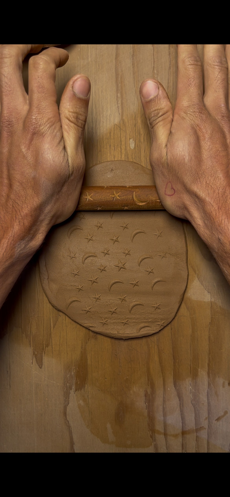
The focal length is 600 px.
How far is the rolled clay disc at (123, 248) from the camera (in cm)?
52.2
